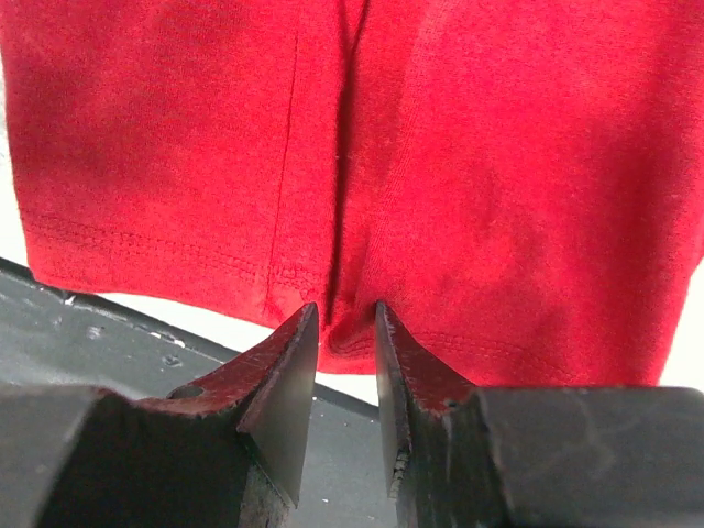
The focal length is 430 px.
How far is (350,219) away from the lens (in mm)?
150

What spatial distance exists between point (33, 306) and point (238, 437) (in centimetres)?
18.6

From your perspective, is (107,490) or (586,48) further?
(586,48)

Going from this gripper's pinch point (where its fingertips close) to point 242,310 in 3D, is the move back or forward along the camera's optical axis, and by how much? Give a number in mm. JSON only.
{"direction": "forward", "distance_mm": 19}

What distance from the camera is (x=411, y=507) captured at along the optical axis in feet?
0.222

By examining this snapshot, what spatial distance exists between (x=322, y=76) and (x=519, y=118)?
6.0cm

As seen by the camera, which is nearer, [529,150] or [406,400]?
[406,400]

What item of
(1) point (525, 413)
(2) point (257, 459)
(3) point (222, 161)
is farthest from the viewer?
(3) point (222, 161)

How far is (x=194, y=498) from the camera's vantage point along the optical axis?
0.053m

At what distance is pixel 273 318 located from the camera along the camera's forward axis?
6.59 inches

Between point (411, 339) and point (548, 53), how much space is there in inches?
3.51

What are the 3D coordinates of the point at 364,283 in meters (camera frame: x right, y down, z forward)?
(0.001, 0.007, 0.151)

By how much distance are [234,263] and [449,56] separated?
10.0cm

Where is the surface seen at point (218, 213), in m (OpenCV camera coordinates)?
(-0.051, -0.017, 0.155)

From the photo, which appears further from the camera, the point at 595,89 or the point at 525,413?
the point at 595,89

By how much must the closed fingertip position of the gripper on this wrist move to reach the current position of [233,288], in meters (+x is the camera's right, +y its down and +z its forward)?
(-0.043, -0.008, 0.015)

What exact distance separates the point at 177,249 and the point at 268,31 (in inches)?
3.27

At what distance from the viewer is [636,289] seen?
0.451ft

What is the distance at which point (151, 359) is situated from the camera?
199 mm

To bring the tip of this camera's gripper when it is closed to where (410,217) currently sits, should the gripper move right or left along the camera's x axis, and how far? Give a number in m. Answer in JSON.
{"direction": "right", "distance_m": 0.022}

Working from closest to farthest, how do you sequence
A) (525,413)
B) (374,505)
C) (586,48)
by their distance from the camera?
1. (525,413)
2. (586,48)
3. (374,505)

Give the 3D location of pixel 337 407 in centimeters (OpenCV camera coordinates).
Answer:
(-1.1, 6.7, 19.8)

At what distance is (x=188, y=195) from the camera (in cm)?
15.4

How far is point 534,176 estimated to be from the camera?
13.5 centimetres

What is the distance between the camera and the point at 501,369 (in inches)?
6.44

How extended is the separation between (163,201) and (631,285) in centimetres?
16.2

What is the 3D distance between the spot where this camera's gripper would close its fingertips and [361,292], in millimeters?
10
